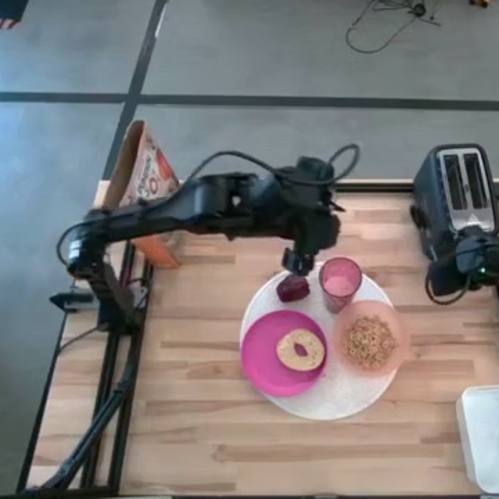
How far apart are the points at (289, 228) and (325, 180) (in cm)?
9.2
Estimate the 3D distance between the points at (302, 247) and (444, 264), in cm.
25.0
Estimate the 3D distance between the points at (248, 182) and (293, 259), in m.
0.166
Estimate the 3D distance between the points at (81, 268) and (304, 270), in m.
0.338
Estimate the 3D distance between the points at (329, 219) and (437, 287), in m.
0.258
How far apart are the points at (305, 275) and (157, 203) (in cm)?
25.4
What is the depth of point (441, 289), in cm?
76.3
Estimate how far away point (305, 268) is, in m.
0.715
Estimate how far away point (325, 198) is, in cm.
70.7
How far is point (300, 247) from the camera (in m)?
0.727
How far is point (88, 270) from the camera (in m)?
0.671
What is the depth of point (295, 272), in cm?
71.7
